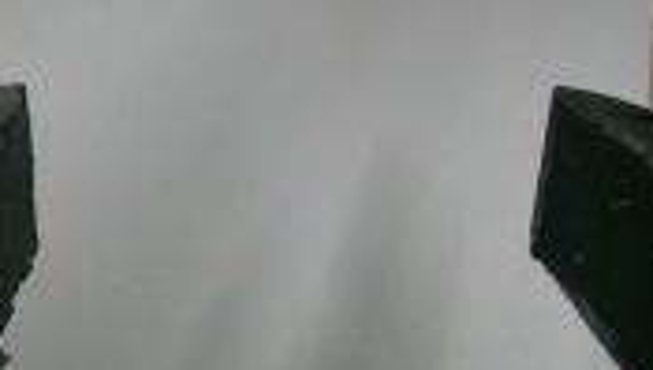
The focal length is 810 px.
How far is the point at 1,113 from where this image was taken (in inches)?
3.26

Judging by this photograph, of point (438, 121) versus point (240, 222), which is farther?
point (438, 121)

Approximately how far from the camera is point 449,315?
0.158m

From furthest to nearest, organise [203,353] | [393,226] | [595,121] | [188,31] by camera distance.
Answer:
1. [188,31]
2. [393,226]
3. [203,353]
4. [595,121]

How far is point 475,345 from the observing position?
0.155 m

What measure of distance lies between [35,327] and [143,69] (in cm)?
6.3

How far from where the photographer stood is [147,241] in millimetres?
156

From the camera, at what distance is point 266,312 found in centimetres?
15.3

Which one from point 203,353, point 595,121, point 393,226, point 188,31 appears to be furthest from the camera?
point 188,31

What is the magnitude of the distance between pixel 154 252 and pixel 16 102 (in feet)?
0.238

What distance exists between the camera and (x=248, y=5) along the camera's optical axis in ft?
0.636

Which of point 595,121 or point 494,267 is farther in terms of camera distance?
point 494,267

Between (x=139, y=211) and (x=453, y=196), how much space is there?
0.064 meters

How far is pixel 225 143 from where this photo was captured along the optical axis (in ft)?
0.562

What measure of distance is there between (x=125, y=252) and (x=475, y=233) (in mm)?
69

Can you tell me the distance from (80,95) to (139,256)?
0.138ft

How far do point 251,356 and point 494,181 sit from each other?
0.210 feet

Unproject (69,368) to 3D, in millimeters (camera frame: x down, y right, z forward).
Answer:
(32, -45, 141)

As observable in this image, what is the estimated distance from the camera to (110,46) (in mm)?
181

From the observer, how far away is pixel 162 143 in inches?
6.65

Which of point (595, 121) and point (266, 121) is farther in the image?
point (266, 121)

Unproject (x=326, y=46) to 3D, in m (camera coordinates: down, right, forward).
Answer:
(-0.033, 0.000, 0.190)

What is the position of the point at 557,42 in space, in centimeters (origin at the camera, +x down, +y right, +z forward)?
(-3.4, 5.5, 20.0)
